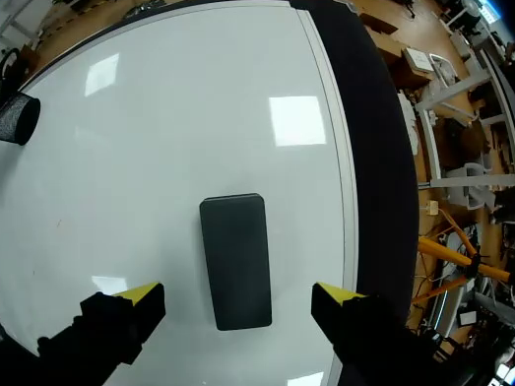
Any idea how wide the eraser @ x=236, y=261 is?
46 mm.

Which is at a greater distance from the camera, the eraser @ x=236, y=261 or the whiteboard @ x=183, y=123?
The whiteboard.

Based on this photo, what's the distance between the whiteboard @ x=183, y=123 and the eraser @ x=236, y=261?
134 mm.

